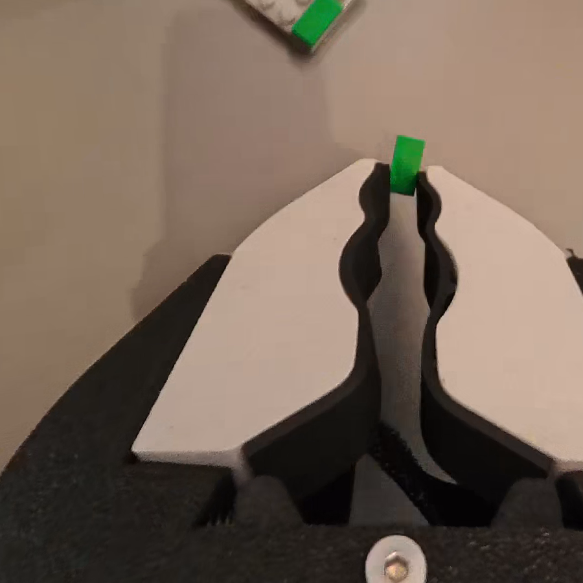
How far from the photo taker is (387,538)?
0.182ft

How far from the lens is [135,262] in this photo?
0.16m

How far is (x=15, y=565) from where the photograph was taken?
65mm

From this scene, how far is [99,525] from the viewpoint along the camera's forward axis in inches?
2.62

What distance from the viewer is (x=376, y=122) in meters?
0.16

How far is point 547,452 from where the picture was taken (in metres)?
0.06

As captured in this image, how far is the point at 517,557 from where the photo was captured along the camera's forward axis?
0.05 meters

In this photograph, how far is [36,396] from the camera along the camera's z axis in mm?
163

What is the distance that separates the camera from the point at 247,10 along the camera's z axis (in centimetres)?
16.0
